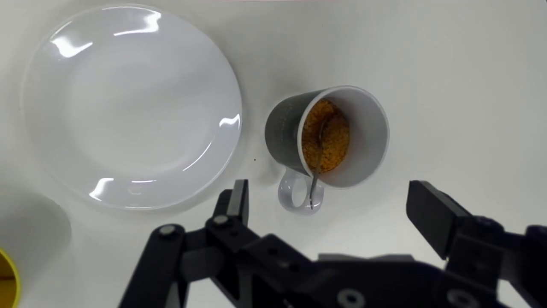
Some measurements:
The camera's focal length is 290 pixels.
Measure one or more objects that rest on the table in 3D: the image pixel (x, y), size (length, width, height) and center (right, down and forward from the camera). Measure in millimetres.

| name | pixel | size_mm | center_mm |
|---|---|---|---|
| gray mug | [368, 120] | [133, 92, 93] | [38, 2, 297] |

